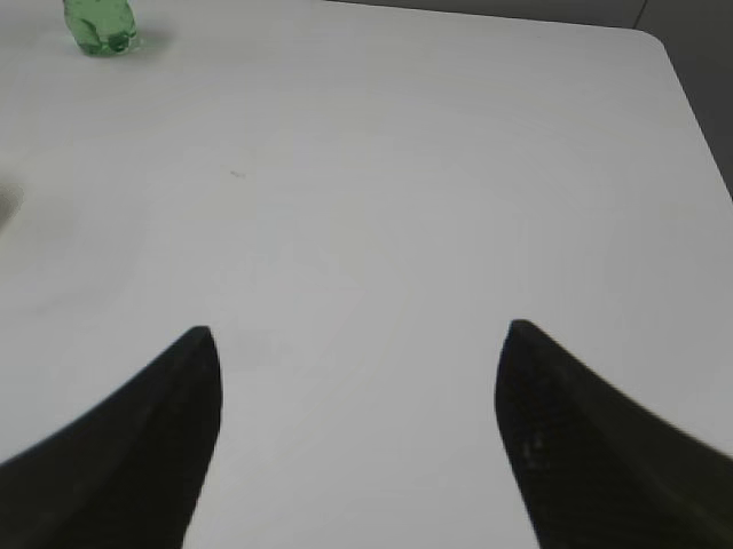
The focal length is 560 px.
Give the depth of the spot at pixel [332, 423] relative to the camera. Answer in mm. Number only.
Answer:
319
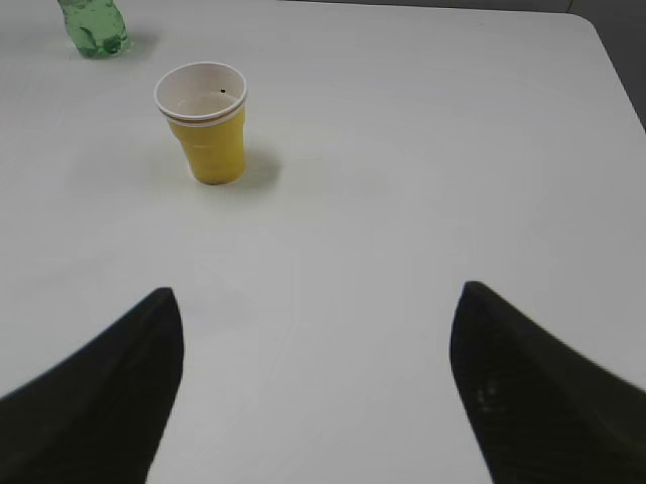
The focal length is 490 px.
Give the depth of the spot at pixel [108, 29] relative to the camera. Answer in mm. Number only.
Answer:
517
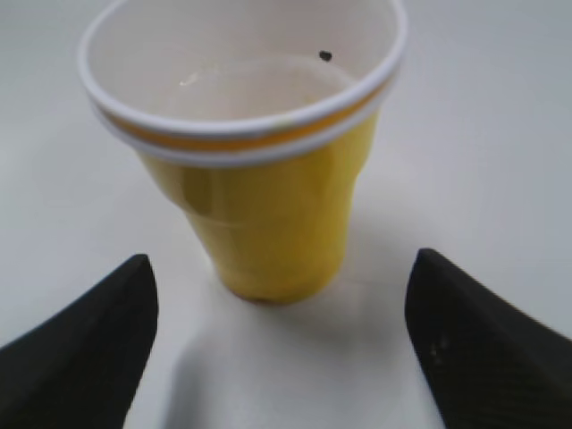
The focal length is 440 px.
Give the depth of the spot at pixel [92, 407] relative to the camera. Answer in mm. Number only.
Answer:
84
